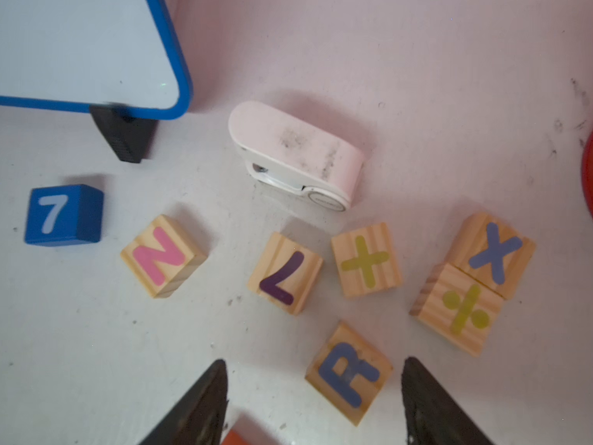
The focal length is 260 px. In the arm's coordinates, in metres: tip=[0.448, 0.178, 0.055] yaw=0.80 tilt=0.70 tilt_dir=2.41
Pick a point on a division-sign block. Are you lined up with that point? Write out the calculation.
Division-sign block: at (460, 308)
Spot straight below the gripper: (322, 354)
Error right in the picture ~ 0.066 m
Error up in the picture ~ 0.020 m
Picture right, in the arm's axes = (cos(yaw), sin(yaw)) = (cos(0.80), sin(0.80)) = (0.697, 0.717)
Picture up, in the arm's axes = (-sin(yaw), cos(yaw)) = (-0.717, 0.697)
Move = error right * picture right + error up * picture up = 0.066 * (0.697, 0.717) + 0.020 * (-0.717, 0.697) = (0.032, 0.061) m
Goal = tip + move = (0.448, 0.178) + (0.032, 0.061) = (0.480, 0.239) m
Length of the move = sqrt(0.032**2 + 0.061**2) = 0.069 m
Lined up (within 0.02 m)? 0.069 >= 0.02, so no
